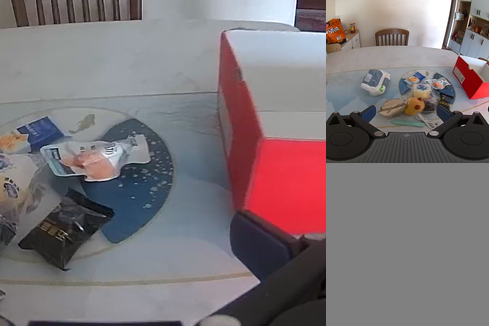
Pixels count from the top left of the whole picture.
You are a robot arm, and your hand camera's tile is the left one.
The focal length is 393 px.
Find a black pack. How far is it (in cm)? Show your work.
Pixel: (65, 228)
Edges: (41, 257), (91, 200)
Size in the image = √((91 - 41)² + (257 - 200)²) = 76 px
True size ≈ 6.6 cm
Distance = focal length · true size / size in the image = 393 · 6.6 / 76 = 34.1 cm
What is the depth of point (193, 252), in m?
0.316
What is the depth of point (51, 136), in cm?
45.9
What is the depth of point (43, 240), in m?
0.315
